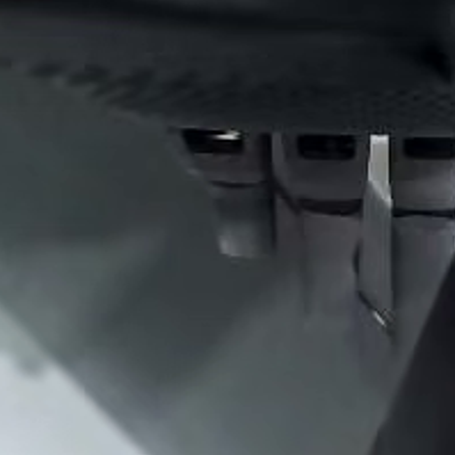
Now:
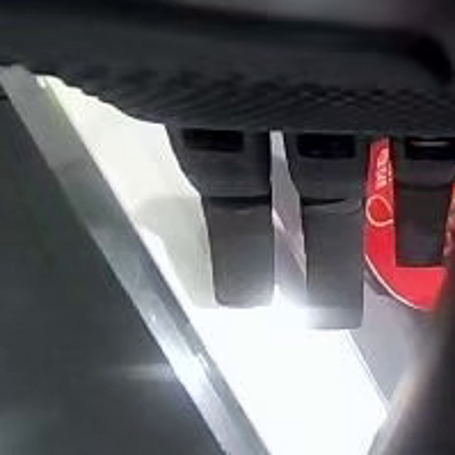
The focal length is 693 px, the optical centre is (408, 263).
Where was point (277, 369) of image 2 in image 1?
hidden
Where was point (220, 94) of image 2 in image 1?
on the gripper
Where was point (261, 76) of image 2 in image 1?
on the gripper
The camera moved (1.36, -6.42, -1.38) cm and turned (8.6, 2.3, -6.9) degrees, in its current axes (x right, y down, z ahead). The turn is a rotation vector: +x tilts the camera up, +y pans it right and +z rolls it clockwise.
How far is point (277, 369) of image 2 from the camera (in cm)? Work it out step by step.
Match in image 1: hidden, so can't triangulate
Depth by eye ≈ 18.5 cm
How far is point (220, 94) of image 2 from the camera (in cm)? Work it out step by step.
Match in image 1: it moves with the camera, so can't triangulate
Depth by eye ≈ 7.1 cm
